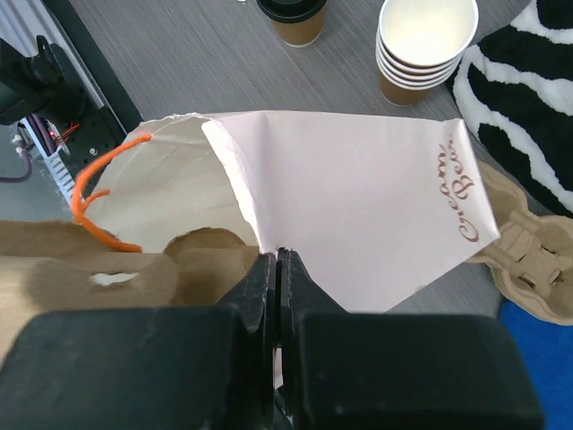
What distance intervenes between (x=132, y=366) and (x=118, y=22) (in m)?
0.634

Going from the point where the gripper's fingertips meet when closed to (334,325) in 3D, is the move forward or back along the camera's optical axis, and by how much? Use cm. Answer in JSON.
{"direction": "back", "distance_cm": 11.5}

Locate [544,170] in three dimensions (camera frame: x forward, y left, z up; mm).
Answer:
(401, -297, 51)

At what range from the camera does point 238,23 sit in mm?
501

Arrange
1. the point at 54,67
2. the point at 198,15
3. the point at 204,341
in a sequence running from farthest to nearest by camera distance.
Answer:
1. the point at 198,15
2. the point at 54,67
3. the point at 204,341

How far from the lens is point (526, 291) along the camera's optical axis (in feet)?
1.230

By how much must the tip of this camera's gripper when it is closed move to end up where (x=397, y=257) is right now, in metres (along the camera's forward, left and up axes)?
(0.048, -0.065, -0.006)

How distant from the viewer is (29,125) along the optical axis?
1.790 feet

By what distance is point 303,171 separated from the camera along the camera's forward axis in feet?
0.540

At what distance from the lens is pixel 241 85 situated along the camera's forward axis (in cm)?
49.7

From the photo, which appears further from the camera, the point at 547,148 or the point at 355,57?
the point at 355,57

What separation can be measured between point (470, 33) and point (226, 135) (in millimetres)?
295

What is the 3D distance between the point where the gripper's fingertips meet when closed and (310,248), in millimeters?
17

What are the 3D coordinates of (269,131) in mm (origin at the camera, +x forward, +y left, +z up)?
(156, 8, 37)

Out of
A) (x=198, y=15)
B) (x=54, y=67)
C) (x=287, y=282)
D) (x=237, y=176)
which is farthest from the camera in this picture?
(x=198, y=15)

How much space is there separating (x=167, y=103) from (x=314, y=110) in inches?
8.52

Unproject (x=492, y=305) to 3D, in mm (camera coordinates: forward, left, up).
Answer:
(435, -257, -114)

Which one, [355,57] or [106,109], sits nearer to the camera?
[355,57]

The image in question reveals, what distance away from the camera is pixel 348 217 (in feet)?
0.592

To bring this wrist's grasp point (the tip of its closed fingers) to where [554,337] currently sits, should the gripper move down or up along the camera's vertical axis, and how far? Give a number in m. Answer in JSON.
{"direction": "down", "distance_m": 0.127}

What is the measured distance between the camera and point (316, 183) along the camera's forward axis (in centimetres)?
16.9

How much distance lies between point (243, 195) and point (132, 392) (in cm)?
10.2

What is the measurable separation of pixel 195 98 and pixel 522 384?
53.2 cm

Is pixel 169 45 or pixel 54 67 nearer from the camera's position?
pixel 54 67

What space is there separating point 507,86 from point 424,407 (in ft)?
1.554

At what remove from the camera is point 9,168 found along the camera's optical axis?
548mm

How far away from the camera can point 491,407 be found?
0.029 m
